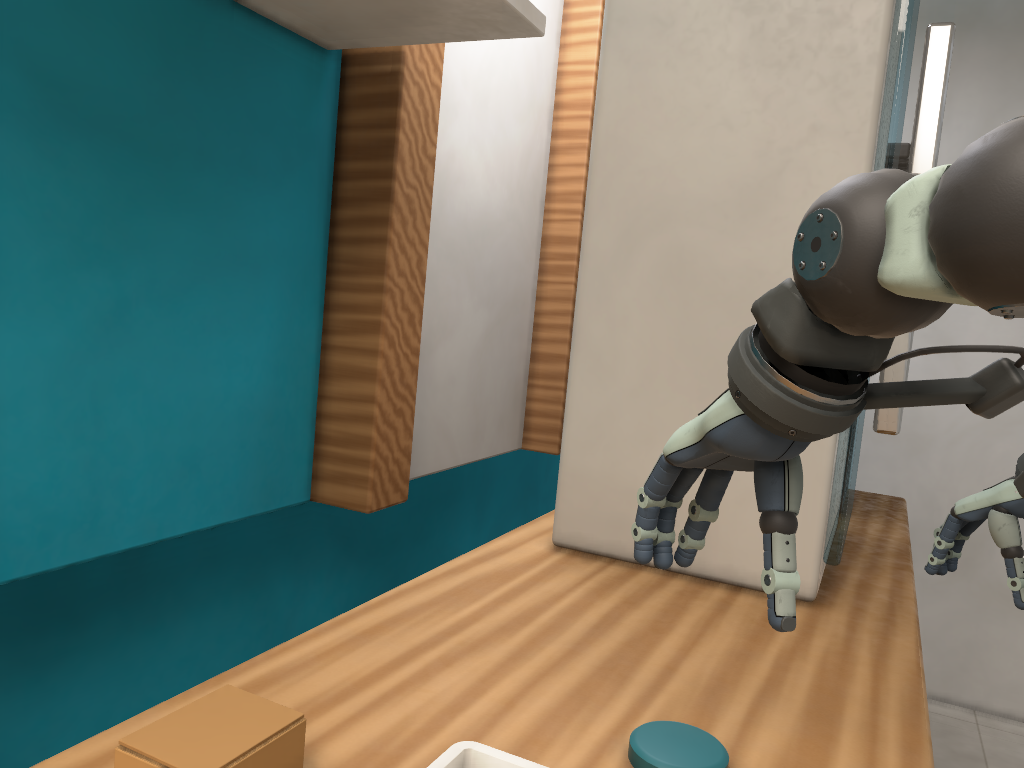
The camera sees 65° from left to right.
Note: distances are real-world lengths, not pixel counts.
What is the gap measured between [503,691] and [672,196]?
3.073 ft

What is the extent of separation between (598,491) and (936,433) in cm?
228.8

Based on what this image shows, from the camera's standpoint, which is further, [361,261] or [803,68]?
[361,261]

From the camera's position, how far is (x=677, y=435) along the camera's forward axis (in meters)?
0.44

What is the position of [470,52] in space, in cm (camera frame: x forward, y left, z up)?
(221.4, 11.4, 90.8)

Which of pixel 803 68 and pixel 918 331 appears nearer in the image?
pixel 803 68

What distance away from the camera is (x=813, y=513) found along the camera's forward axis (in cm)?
142.1

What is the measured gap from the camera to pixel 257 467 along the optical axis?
5.604ft

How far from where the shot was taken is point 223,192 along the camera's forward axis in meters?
1.53

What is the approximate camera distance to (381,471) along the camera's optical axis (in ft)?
6.07

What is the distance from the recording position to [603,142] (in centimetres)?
155.3

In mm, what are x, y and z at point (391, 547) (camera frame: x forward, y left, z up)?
(2595, 387, -525)

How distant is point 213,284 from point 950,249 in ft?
4.79

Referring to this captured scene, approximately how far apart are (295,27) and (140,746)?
1.39 m

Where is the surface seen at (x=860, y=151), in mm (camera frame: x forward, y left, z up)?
(1364, -588, 392)

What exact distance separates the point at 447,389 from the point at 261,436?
2.349ft

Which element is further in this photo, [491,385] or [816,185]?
[491,385]

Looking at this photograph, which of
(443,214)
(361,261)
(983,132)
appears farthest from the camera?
(983,132)

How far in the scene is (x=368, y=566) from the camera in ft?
8.16

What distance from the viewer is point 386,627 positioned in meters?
1.16

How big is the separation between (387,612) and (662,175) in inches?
36.09

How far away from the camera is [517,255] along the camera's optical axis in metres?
2.64

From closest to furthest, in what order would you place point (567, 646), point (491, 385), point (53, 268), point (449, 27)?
point (567, 646) < point (53, 268) < point (449, 27) < point (491, 385)
